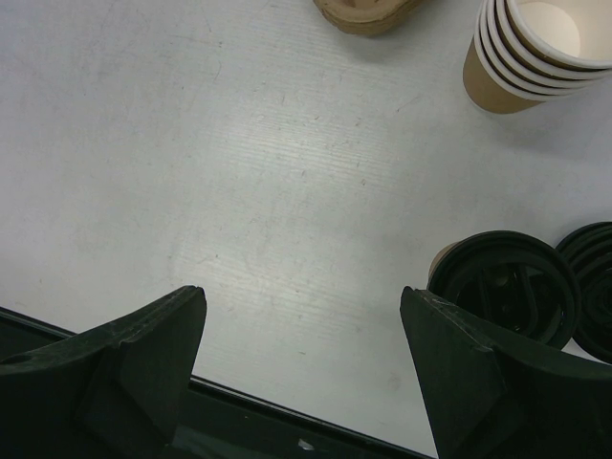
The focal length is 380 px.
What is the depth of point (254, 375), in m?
0.362
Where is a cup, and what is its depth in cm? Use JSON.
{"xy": [566, 32], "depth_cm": 24.9}
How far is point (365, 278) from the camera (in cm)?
33.8
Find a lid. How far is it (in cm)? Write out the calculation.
Location: (504, 276)
Edges: (449, 252), (578, 308)
Apparent size = √((578 − 449)² + (308 − 252)²) = 141 px
True size ≈ 7.9 cm
Distance = focal length × true size / apparent size = 380 × 7.9 / 141 = 21.3 cm
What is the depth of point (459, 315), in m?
0.105
